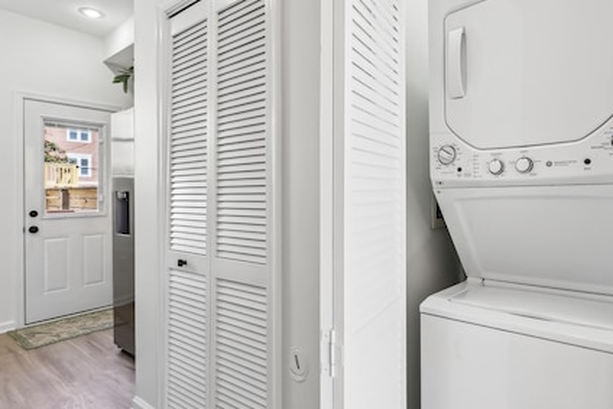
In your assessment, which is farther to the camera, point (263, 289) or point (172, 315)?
point (172, 315)

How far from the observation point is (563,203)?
111cm

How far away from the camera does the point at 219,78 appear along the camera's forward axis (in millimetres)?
1681

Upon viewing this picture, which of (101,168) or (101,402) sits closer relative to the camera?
(101,402)

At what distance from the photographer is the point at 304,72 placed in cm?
131

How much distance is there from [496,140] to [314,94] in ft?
2.06

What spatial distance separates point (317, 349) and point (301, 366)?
9 cm

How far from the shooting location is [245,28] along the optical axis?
5.11 ft

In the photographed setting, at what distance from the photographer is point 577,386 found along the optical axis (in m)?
0.93

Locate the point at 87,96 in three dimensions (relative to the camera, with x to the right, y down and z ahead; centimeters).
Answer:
(-215, -109, 407)

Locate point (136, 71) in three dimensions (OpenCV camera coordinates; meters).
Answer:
(-0.91, -0.73, 2.20)

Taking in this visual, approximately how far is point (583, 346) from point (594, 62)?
2.58 ft

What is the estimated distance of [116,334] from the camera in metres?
3.08

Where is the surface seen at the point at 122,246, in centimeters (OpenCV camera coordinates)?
(-132, 30, 299)

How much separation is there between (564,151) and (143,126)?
6.55 feet

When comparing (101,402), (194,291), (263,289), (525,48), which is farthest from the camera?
(101,402)

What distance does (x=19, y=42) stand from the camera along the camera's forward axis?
3.63 m

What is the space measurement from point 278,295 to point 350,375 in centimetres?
64

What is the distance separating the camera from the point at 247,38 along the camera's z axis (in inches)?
60.8

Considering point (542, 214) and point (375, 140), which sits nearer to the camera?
point (375, 140)

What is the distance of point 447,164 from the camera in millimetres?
1307

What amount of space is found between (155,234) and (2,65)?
8.81 ft

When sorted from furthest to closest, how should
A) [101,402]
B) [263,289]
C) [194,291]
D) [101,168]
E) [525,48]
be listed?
[101,168], [101,402], [194,291], [263,289], [525,48]
